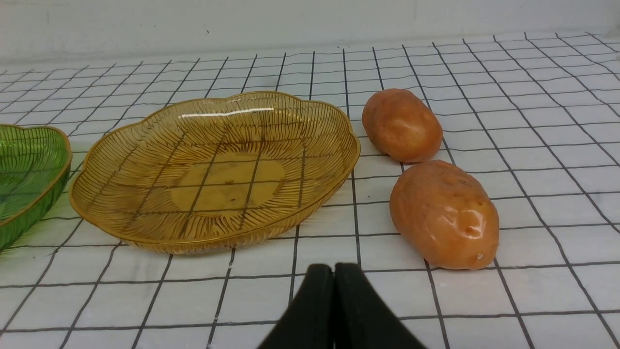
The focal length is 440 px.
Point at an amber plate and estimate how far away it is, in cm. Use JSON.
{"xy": [216, 170], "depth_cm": 44.2}
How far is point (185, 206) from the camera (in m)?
0.396
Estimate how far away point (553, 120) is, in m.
0.478
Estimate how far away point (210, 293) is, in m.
0.311
